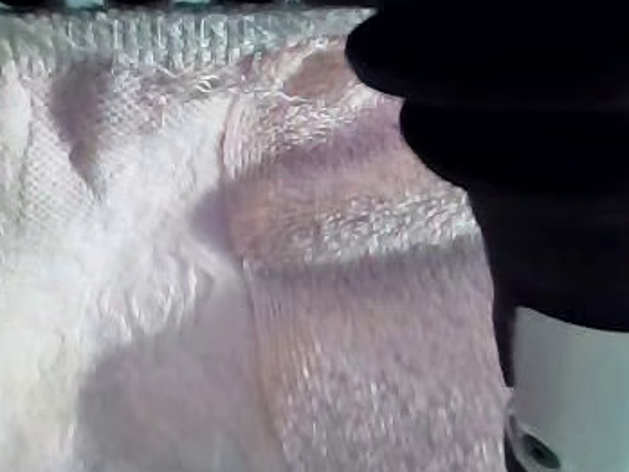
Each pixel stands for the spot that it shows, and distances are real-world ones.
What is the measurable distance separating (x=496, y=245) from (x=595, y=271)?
11 millimetres

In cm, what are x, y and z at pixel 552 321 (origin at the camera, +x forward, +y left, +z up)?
(7.1, -2.9, -1.0)

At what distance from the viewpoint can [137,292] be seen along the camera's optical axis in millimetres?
142

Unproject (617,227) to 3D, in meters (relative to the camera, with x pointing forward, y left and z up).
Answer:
(0.060, -0.031, 0.001)

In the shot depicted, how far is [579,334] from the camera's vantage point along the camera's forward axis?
0.069 m

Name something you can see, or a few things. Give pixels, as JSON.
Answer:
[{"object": "stitched hem", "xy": [114, 35]}]

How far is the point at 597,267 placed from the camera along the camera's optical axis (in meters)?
0.063

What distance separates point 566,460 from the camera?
3.36 inches

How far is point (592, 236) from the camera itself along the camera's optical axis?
61mm

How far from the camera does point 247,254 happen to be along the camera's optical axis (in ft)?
0.477

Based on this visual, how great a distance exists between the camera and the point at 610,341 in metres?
0.068

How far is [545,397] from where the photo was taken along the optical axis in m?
0.082
